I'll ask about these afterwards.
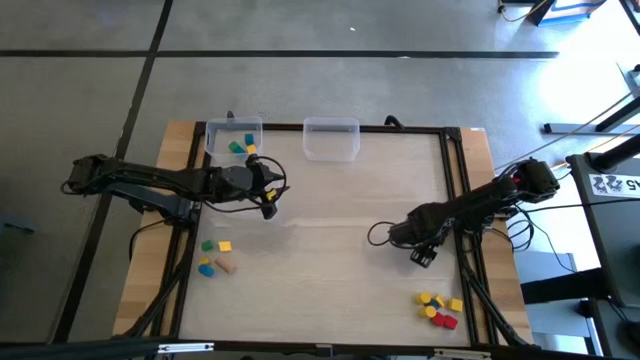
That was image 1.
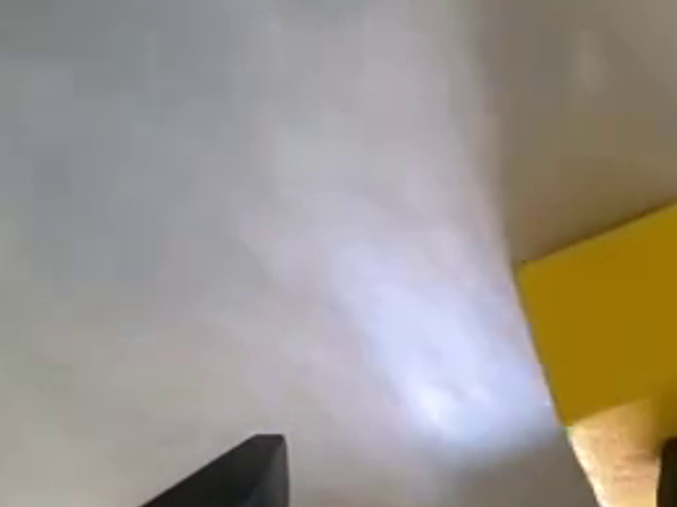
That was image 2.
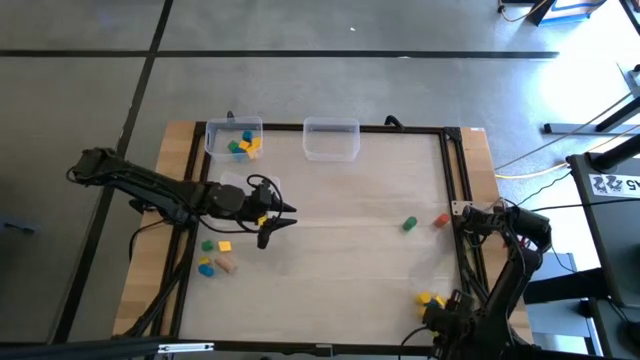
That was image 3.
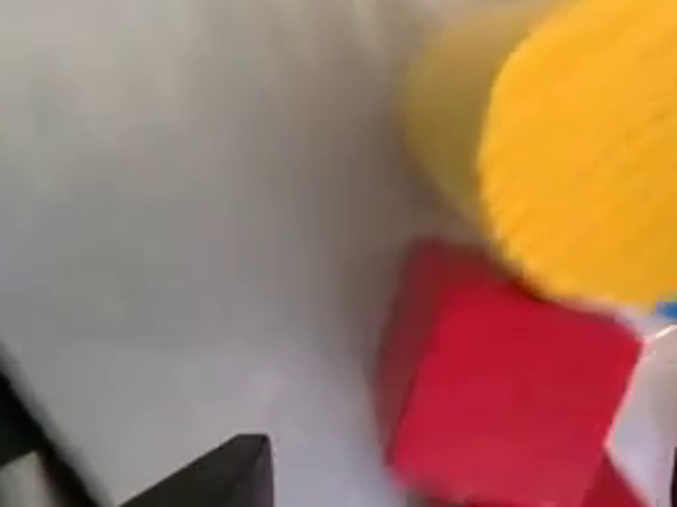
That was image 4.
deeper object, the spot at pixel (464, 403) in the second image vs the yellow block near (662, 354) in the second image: the spot at pixel (464, 403) in the second image
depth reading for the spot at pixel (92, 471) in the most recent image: 15.8 cm
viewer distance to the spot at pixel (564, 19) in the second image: 10.4 cm
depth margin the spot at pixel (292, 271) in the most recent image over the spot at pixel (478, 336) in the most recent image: 3.8 cm
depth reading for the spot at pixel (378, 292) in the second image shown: 12.8 cm
